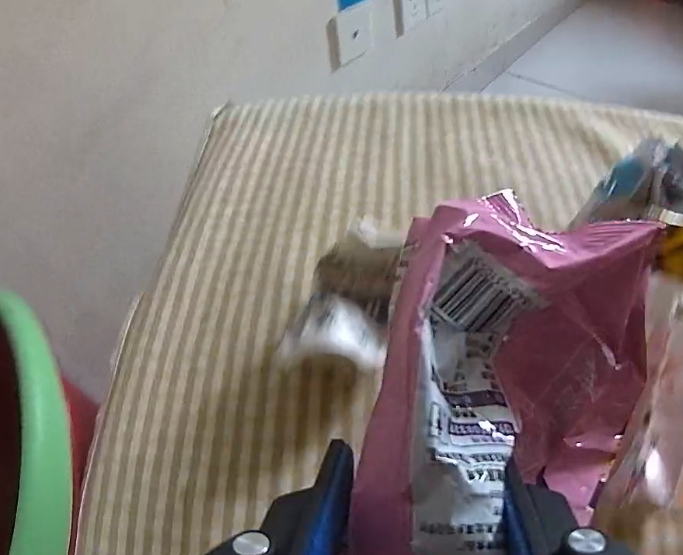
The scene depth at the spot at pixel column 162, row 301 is 262 mm.
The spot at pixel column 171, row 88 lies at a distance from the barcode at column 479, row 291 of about 506 mm.
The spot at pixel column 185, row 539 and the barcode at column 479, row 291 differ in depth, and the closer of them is the barcode at column 479, row 291.
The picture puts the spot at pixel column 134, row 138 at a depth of 490 mm.
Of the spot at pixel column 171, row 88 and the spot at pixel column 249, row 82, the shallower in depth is the spot at pixel column 171, row 88.
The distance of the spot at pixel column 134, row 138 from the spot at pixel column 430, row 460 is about 515 mm.
